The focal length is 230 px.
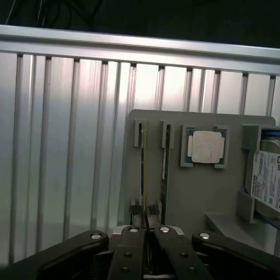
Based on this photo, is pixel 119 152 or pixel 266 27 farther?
pixel 266 27

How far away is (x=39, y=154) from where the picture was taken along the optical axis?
12.74 inches

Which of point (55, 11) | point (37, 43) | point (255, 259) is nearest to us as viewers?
point (255, 259)

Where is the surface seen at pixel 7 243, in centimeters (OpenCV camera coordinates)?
(-19.6, 15.3, 32.7)

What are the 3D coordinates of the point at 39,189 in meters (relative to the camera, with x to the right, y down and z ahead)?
(-0.146, 0.072, 0.325)

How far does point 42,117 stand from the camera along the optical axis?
32.3 centimetres

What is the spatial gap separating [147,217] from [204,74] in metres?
0.257

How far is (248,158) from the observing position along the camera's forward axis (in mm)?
321

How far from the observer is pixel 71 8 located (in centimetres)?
111.5

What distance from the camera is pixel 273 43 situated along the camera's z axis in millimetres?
1178

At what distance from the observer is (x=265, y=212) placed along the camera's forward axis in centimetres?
27.6

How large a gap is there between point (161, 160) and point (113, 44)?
0.576 feet

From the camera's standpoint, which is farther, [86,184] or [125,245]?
[86,184]

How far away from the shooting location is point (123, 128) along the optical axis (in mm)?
328

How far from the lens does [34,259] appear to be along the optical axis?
0.079 metres

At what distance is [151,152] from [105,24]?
100.3cm

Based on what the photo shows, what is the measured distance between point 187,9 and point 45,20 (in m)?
0.707
